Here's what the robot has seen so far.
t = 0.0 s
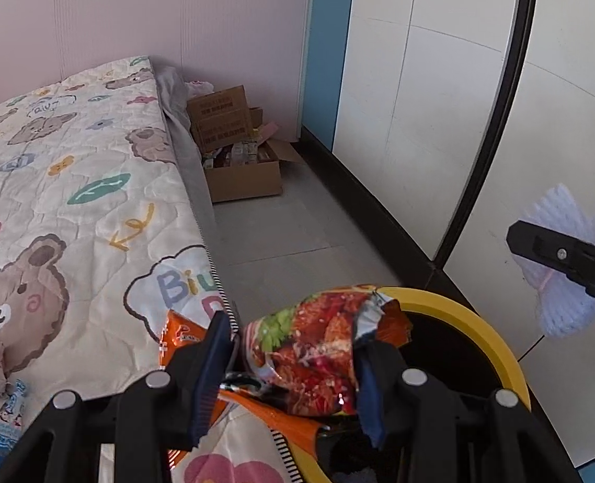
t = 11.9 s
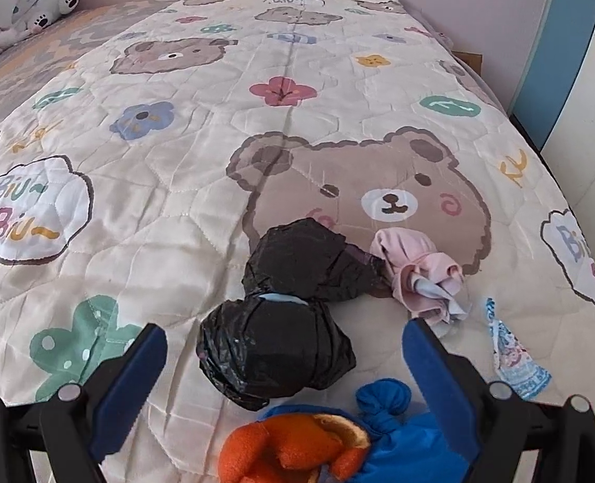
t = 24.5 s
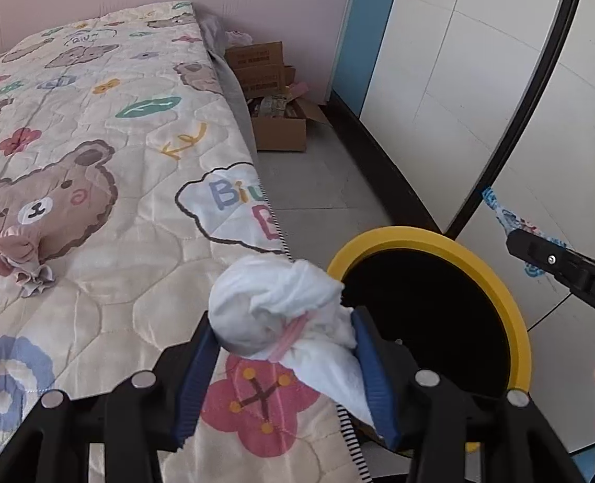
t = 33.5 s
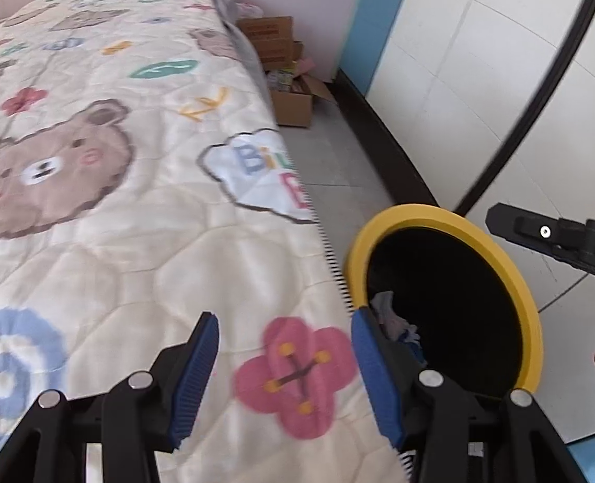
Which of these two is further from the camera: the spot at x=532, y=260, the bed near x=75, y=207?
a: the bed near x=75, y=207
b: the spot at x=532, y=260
b

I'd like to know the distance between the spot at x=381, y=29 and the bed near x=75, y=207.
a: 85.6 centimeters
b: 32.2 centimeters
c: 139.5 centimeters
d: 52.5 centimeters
c

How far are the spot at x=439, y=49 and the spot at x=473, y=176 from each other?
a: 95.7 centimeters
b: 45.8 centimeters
b

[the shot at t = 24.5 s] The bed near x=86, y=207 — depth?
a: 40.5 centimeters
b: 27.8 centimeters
b

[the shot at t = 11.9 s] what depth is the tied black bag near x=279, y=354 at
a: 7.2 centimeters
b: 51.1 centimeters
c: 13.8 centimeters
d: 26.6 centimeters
c

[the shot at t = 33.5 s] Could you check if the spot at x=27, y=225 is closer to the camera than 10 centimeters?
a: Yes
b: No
b

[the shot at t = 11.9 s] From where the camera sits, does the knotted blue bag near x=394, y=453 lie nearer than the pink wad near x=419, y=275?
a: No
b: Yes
b

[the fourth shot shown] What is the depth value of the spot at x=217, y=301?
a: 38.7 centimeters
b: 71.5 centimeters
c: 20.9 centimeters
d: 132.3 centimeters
c

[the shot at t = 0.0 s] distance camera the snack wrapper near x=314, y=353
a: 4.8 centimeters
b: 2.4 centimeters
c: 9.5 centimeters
c

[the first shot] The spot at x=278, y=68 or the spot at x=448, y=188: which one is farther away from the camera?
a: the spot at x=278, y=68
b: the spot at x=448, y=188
a

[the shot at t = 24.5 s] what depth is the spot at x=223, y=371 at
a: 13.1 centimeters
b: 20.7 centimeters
b

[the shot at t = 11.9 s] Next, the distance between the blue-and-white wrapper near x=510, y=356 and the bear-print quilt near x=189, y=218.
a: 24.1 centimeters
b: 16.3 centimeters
a

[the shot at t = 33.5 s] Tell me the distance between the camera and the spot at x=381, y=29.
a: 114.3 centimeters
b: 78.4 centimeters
a

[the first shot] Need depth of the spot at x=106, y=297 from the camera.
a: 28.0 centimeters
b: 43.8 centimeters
a

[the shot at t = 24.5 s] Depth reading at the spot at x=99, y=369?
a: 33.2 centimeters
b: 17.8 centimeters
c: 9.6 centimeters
b

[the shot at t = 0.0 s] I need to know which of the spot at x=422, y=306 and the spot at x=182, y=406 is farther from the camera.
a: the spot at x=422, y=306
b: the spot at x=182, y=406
a

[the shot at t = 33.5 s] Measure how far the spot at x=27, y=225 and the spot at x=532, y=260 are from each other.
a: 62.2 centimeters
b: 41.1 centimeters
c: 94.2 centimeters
c

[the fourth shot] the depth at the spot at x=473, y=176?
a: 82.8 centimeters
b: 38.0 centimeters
a

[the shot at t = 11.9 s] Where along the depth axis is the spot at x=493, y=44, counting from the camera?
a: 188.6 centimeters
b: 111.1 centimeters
b

